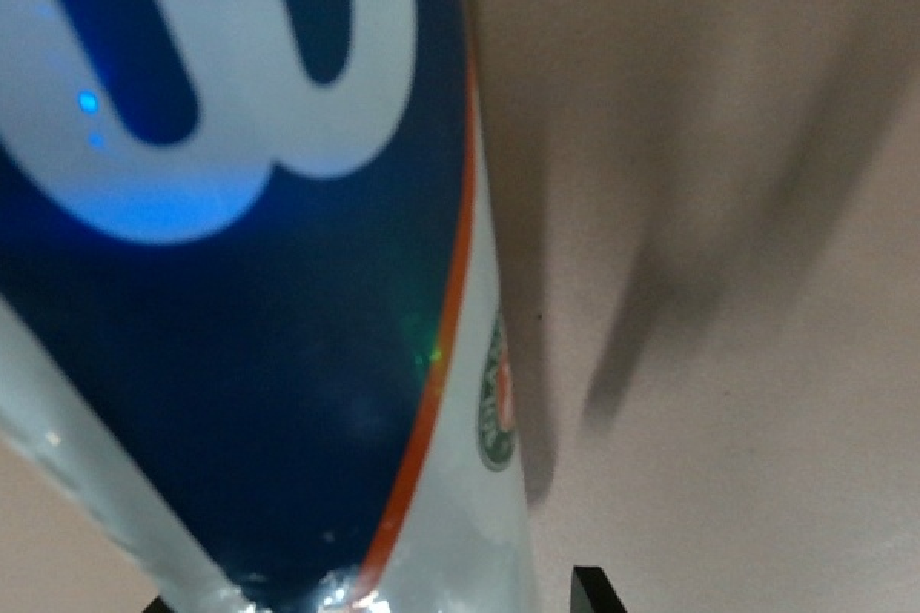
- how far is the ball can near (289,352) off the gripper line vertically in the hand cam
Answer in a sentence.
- You need 2.9 inches up.
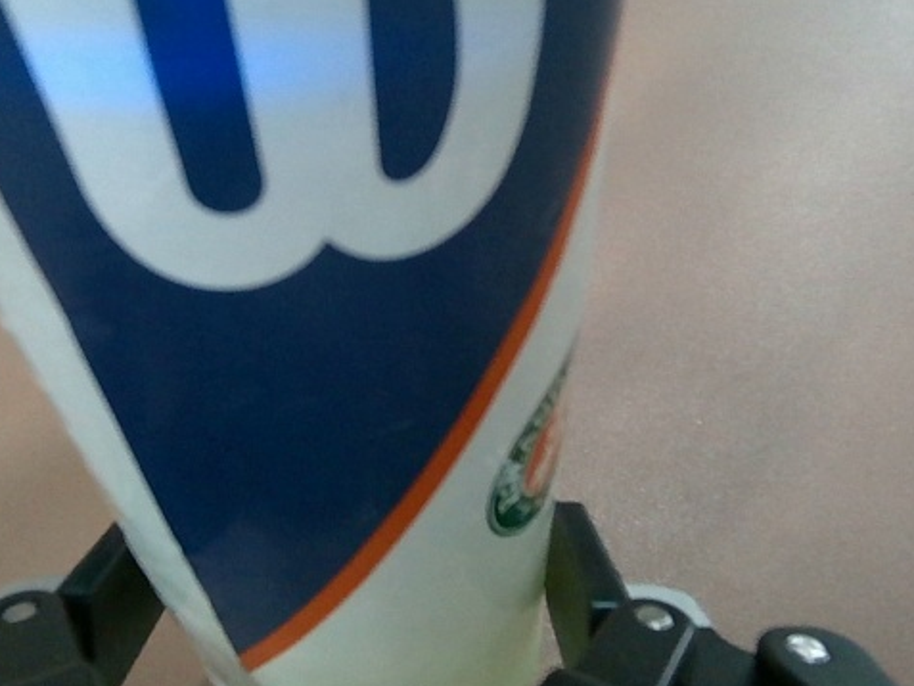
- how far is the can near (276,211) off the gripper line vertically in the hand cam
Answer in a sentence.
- You need 3.0 inches up.
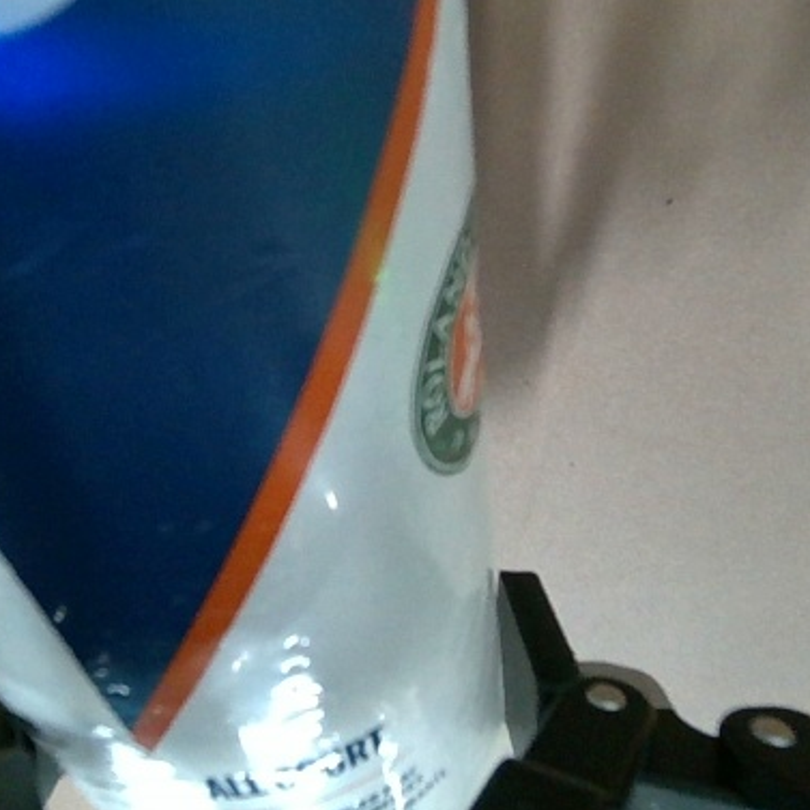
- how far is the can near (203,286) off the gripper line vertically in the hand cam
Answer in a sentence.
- You need 2.9 inches up.
